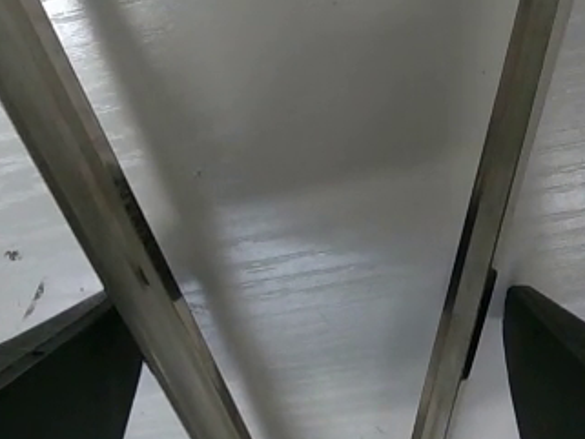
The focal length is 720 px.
Compare the depth of pixel (x=241, y=419) and pixel (x=288, y=64); which is closer to the camera?
Answer: Pixel (x=288, y=64).
How far does the camera sit from pixel (x=394, y=110)?
Answer: 0.129 m.
From the camera, how far is pixel (x=343, y=51)?
Answer: 0.125 m.
What's the range from the camera to pixel (x=449, y=28)?
Answer: 0.121 m.
